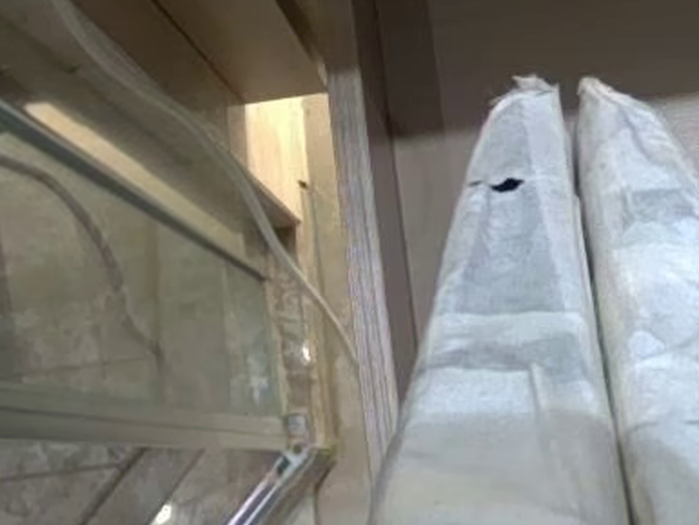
Operator: Estimate the camera's range to point column 224, row 425.
[A] 71.2 cm
[B] 15.7 cm
[C] 151.6 cm
[D] 33.4 cm
Robot: [A] 71.2 cm
Operator: Point column 227, row 158 and point column 240, row 220: distance?
[A] 6.5 cm
[B] 10.9 cm
Robot: [B] 10.9 cm
Operator: Point column 394, row 280 is how far from the camera?
[A] 60.7 cm
[B] 29.1 cm
Robot: [A] 60.7 cm
